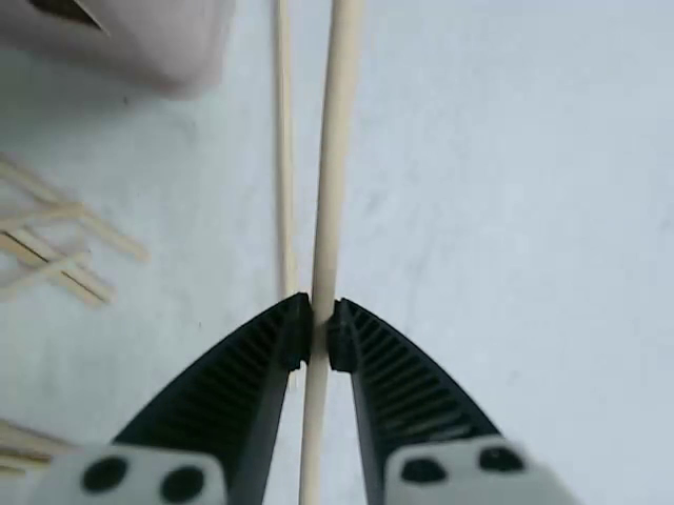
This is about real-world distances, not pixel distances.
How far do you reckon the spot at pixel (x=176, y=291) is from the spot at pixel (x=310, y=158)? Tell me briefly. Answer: It comes to 0.090 meters.
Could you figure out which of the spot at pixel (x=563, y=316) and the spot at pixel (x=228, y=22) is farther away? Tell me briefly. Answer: My answer is the spot at pixel (x=563, y=316).
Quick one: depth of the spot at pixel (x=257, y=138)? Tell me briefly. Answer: I'd say 0.227 meters.
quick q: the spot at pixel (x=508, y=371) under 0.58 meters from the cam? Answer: yep
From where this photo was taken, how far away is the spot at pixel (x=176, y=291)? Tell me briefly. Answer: The depth is 0.227 meters.
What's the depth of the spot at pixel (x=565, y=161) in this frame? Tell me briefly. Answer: Around 0.257 meters.
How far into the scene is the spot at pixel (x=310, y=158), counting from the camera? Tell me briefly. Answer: Maybe 0.232 meters.
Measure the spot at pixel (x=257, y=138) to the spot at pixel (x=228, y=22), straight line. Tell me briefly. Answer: 0.053 meters or so.
